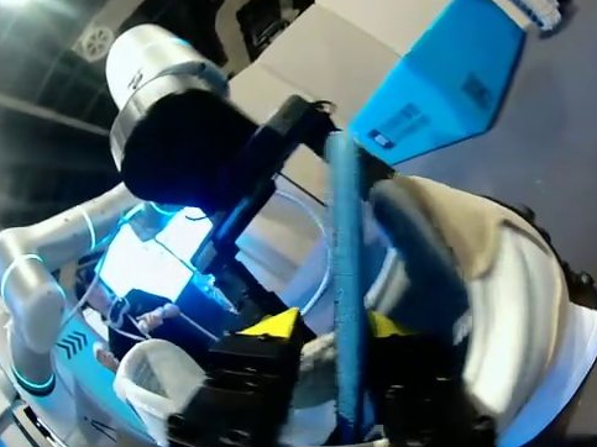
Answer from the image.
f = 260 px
Is point (188,56) less than 0.3 meters from the camera?
Options: No | Yes
Yes
Is point (203,90) less than 0.08 meters from the camera?
Options: No | Yes
No
Is point (284,189) less than 1 meter from the camera?
Options: Yes | No
No
Is point (172,280) less than 0.9 meters from the camera?
Options: No | Yes
No
Is point (284,224) less than 3 meters from the camera?
Options: No | Yes
Yes
Is point (450,229) less than 0.1 meters from the camera?
Options: Yes | No
Yes
